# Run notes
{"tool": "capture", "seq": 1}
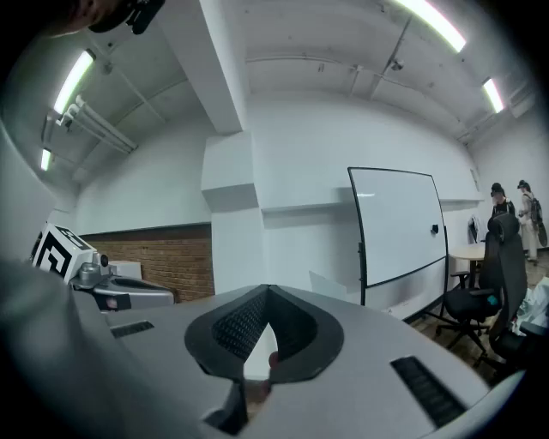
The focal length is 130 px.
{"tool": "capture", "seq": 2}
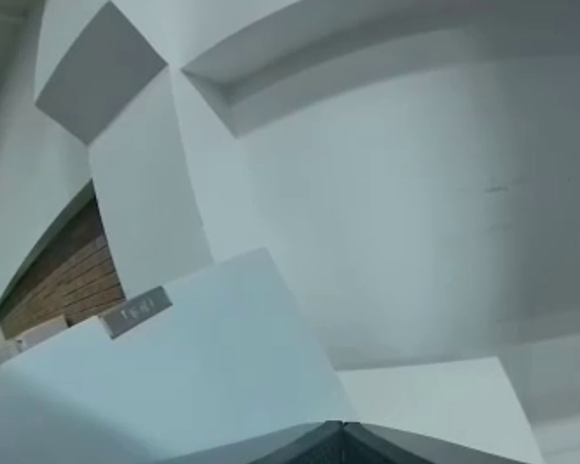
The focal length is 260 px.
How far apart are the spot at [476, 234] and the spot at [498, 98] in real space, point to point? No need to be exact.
0.30 m
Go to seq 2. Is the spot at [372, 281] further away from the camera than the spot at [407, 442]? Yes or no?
yes
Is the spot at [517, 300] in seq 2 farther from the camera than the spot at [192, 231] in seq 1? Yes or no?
no
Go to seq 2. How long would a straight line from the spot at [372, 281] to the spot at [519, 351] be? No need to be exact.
0.42 m
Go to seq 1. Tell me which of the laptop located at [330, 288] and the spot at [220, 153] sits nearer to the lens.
the laptop located at [330, 288]
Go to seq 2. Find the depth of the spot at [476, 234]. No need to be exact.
0.48 m
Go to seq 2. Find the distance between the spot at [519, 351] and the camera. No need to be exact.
0.44 m
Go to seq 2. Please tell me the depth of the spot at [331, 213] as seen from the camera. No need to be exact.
0.63 m
